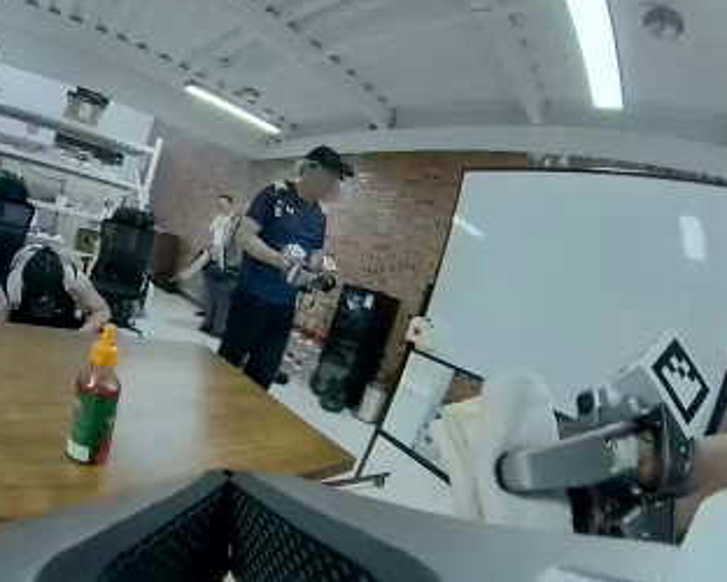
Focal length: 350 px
I want to know how far the point at (485, 91) is from the camera. Answer: 10.0 feet.
So is the point at (171, 87) further from the camera than 26 feet, would you say? Yes or no? Answer: No.
closest to cam between the point at (96, 392) and the point at (255, 1)? Answer: The point at (96, 392).
Using depth, how far is the point at (171, 87) from the point at (227, 36)? Answer: 4.4 feet.
What's the straight distance from the point at (441, 310) over to the point at (485, 91)? Answer: 7.8 feet.
How far off is the point at (227, 36) from whoever took this picture? Answer: 8.9 feet.
Say how far the point at (255, 1) is from the point at (96, 392). Answer: 10.1 feet.
